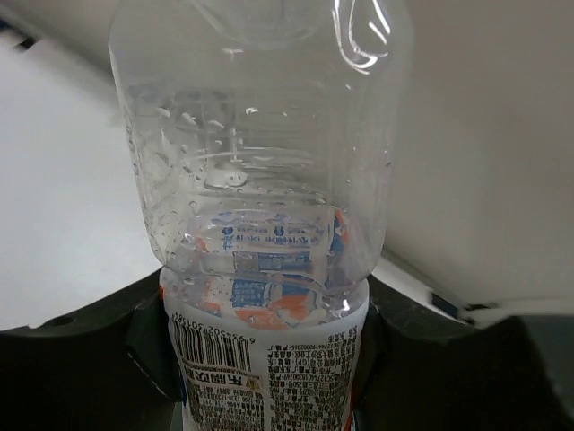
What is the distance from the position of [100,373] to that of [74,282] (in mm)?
455

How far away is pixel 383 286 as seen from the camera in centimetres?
10.1

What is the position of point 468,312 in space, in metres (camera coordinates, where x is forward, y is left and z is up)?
(0.860, -0.464, -0.229)

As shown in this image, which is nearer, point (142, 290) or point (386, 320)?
point (386, 320)

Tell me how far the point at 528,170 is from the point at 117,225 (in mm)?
581

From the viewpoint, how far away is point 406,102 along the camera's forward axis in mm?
459

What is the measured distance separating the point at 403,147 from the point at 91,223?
0.457m

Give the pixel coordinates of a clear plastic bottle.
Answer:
[260, 171]

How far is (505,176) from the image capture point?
50.3 cm

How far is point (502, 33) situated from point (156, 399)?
0.443 metres

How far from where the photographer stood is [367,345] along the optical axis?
0.083 meters

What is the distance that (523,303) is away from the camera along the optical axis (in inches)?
30.07

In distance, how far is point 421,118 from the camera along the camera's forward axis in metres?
0.470

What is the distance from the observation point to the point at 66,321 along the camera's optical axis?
74 millimetres

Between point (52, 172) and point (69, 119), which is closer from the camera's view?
point (52, 172)

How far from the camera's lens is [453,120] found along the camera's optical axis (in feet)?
1.500

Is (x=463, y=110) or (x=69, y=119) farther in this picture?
(x=69, y=119)

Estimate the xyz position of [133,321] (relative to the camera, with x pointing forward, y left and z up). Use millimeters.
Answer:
(79, 33, -23)
